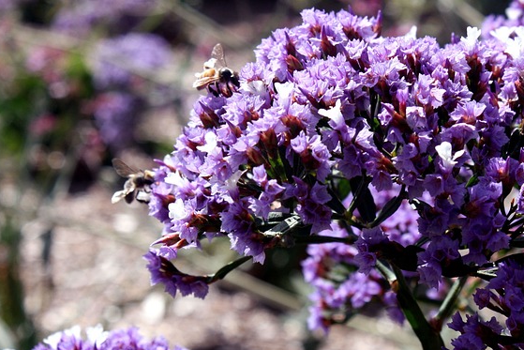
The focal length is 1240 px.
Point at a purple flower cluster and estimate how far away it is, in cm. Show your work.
Pixel: (129, 59)
Edges: (94, 74), (168, 43)
Span in pixels = √((168 - 94)² + (74 - 43)²) = 80 px
Actual span ≈ 9.0 cm
Distance = focal length · actual span / span in pixels = 1240 · 9.0 / 80 = 139.5 cm
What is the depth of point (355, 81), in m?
0.56
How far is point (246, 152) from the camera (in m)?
0.55
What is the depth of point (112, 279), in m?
1.16
